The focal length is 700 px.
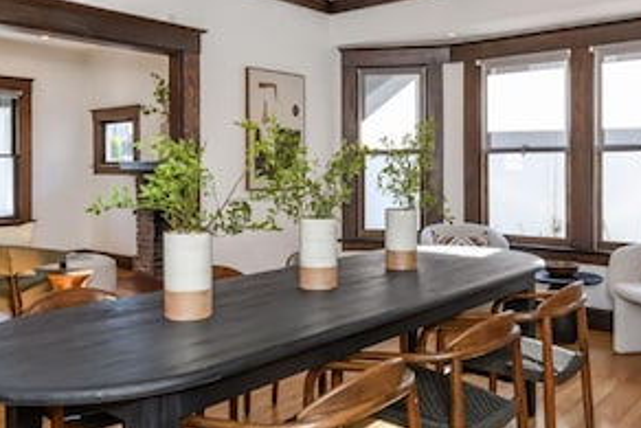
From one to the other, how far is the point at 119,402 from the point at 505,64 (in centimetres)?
484

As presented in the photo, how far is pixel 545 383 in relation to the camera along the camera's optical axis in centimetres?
267

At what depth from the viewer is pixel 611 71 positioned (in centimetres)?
523

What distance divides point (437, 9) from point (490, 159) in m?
1.28

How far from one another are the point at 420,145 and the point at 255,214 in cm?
190

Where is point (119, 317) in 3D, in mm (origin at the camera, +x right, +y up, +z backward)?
(-615, -315, -2133)

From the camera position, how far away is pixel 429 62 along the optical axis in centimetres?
591

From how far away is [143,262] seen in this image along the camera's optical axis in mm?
7363

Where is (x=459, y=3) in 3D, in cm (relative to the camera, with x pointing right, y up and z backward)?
(106, 161, -537)

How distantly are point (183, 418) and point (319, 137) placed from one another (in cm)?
450

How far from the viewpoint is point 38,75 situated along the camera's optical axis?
8.36 metres

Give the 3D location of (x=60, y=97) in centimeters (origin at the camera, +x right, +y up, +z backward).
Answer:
(-321, 144, -860)

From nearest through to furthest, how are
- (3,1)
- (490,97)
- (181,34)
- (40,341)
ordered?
(40,341)
(3,1)
(181,34)
(490,97)

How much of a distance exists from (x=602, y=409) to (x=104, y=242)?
22.4ft

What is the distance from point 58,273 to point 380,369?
4015 millimetres

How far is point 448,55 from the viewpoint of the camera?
587 centimetres

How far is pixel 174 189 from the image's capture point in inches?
75.6

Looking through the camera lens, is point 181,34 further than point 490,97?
No

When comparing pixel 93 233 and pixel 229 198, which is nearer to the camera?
pixel 229 198

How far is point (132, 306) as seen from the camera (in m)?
2.30

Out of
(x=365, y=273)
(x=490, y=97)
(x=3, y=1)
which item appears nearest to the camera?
(x=365, y=273)

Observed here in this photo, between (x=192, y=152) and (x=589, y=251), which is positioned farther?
(x=589, y=251)

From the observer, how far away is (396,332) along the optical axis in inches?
89.7
